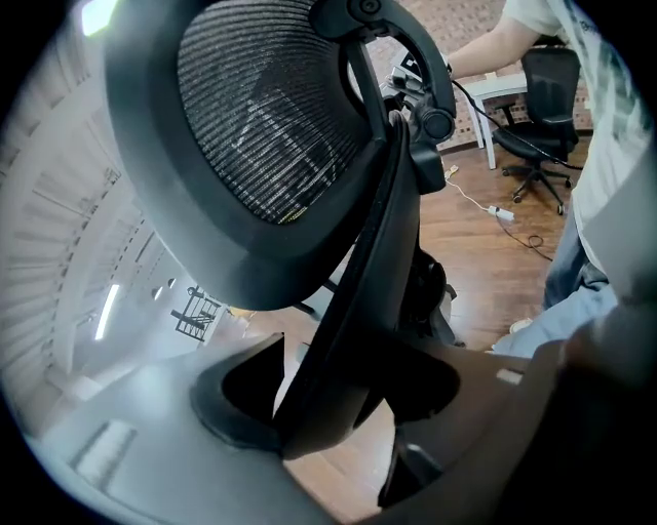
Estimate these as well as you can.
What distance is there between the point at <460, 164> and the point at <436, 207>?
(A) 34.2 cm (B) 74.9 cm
(B) 74.9 cm

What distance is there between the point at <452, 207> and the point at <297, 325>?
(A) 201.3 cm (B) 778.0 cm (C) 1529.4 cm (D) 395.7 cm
(A) 201.3 cm

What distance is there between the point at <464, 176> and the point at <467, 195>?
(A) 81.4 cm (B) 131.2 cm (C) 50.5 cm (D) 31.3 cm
(D) 31.3 cm

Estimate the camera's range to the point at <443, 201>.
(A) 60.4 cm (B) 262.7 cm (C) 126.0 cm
(C) 126.0 cm

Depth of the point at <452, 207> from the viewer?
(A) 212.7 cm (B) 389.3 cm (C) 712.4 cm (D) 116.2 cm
(D) 116.2 cm

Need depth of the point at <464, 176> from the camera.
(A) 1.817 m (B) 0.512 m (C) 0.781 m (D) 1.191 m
(D) 1.191 m

